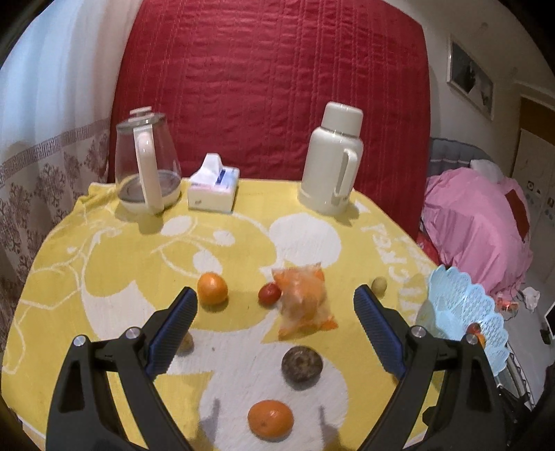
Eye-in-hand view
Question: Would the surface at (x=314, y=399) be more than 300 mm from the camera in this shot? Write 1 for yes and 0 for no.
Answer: 0

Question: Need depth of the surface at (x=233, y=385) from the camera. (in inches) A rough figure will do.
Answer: About 7 in.

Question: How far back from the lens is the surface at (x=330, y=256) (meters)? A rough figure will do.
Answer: It's roughly 0.35 m from the lens.

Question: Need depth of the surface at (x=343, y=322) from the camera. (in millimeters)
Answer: It's roughly 248 mm from the lens.

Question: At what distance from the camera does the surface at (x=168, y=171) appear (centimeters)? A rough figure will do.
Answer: The depth is 38 cm.

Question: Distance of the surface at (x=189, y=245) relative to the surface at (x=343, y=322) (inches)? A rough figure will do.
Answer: About 10 in.

